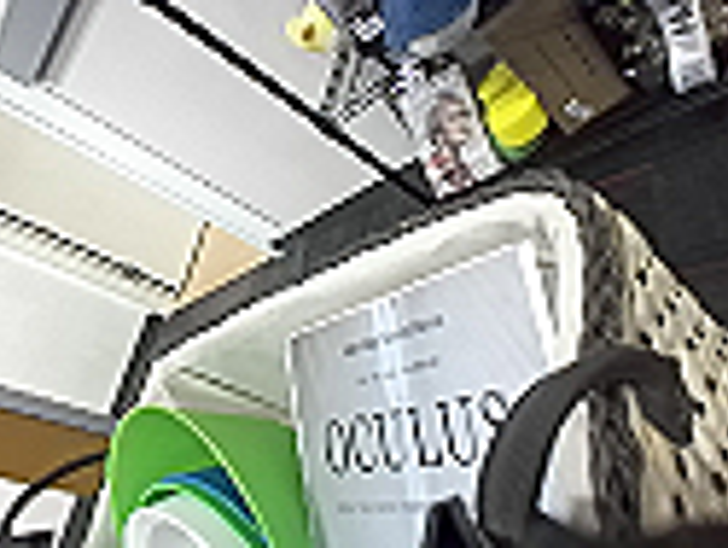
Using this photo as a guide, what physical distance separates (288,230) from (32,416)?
3.783 ft

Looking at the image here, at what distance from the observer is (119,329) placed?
10.007ft

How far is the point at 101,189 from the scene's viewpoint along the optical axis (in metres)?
2.952

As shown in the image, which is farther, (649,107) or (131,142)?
(131,142)

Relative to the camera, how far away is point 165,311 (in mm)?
3212

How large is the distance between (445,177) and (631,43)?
492mm

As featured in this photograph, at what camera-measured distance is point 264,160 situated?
1.846 m

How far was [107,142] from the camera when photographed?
1839 mm

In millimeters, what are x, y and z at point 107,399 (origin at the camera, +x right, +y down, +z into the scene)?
(-1465, 720, 2994)

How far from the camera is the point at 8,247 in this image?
8.749 ft

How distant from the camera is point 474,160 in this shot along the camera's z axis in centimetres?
118.6

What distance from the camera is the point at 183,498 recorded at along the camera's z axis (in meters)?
0.367

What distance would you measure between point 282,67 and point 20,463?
1318 millimetres

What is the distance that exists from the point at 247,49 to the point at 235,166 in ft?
1.699

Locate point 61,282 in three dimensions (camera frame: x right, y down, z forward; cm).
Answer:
(-162.1, 4.8, 282.1)

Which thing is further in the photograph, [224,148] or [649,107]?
[224,148]

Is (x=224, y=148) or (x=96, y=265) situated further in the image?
(x=96, y=265)

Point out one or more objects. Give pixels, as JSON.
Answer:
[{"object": "basket", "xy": [684, 352]}]
